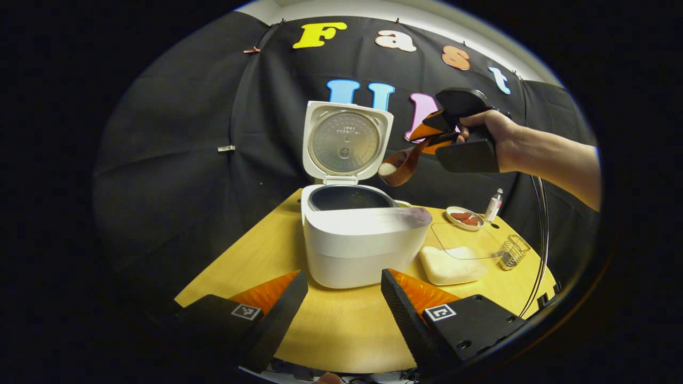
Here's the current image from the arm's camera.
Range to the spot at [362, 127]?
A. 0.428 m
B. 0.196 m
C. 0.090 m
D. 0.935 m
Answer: A
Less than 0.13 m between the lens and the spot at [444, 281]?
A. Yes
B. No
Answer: B
